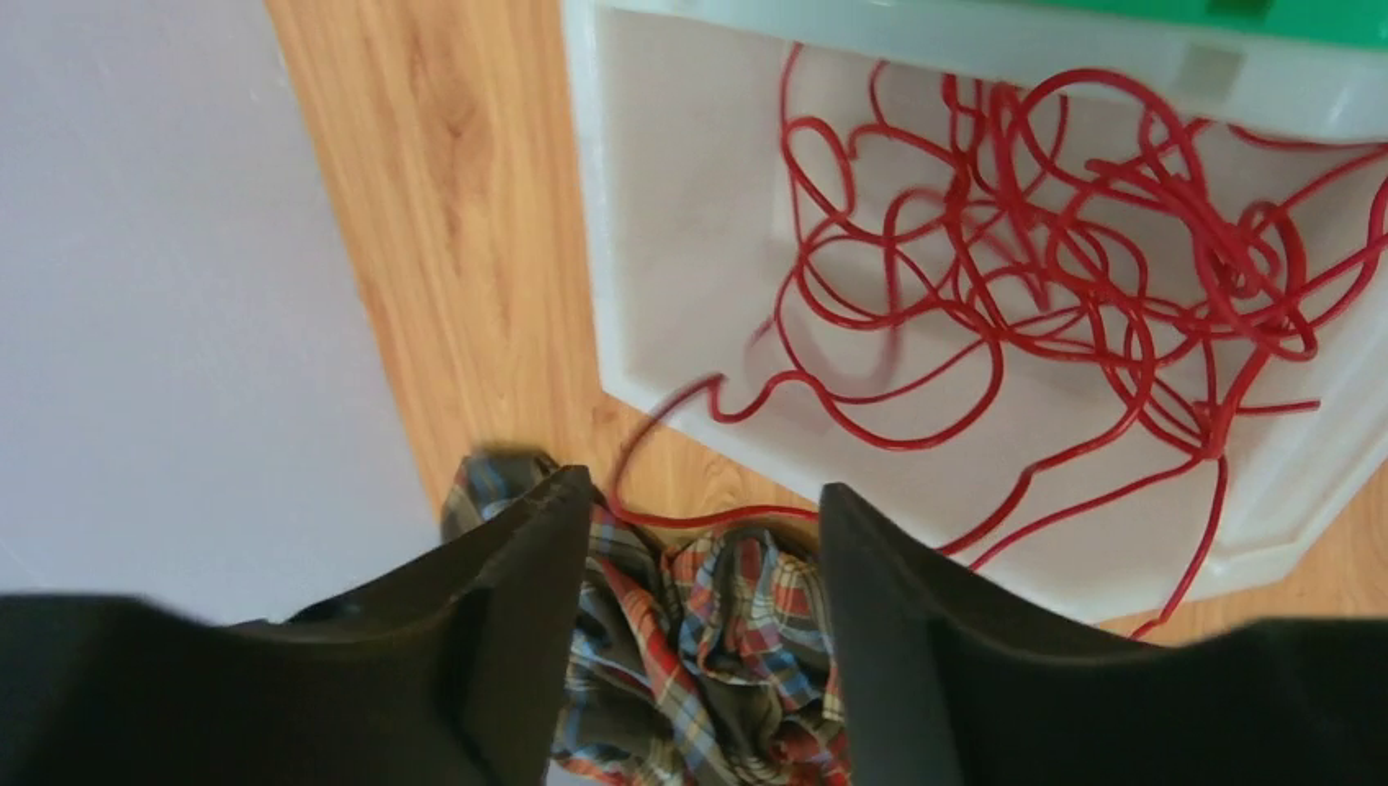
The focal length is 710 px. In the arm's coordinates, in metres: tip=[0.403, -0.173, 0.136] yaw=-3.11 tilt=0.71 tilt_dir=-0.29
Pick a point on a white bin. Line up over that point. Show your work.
White bin: pixel (676, 74)
Where the gripper would land: (905, 317)
Offset right in the picture ≈ -0.055 m
Offset up in the picture ≈ 0.063 m
Picture right, in the arm's axes = (cos(yaw), sin(yaw)) = (cos(-3.11), sin(-3.11)) = (-1.000, -0.032)
Picture up, in the arm's axes = (-sin(yaw), cos(yaw)) = (0.032, -1.000)
Move = offset right × picture right + offset up × picture up = -0.055 × (-1.000, -0.032) + 0.063 × (0.032, -1.000) = (0.057, -0.061) m
Target = tip + move = (0.403, -0.173) + (0.057, -0.061) = (0.460, -0.234) m
Length of the move = √(0.057² + (-0.061)²) = 0.083 m
Lined up to begin with (within 0.02 m)? 0.083 ≥ 0.02, so no
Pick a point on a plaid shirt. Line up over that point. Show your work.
Plaid shirt: pixel (701, 680)
Where the gripper would land: (905, 317)
Offset right in the picture ≈ -0.053 m
Offset up in the picture ≈ -0.218 m
Picture right, in the arm's axes = (cos(yaw), sin(yaw)) = (cos(-3.11), sin(-3.11)) = (-1.000, -0.032)
Picture up, in the arm's axes = (-sin(yaw), cos(yaw)) = (0.032, -1.000)
Move = offset right × picture right + offset up × picture up = -0.053 × (-1.000, -0.032) + (-0.218) × (0.032, -1.000) = (0.046, 0.220) m
Target = tip + move = (0.403, -0.173) + (0.046, 0.220) = (0.449, 0.047) m
Length of the move = √(0.046² + 0.220²) = 0.225 m
Lined up to begin with (within 0.02 m)? 0.225 ≥ 0.02, so no
